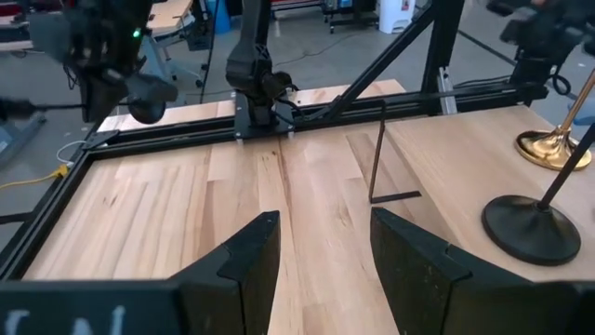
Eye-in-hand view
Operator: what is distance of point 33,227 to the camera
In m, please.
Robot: 0.470m
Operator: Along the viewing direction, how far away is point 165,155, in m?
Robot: 0.620m
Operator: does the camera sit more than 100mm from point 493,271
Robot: no
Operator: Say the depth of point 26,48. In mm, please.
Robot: 1601mm
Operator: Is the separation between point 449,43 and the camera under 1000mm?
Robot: yes
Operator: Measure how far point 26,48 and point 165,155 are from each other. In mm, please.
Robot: 1663mm
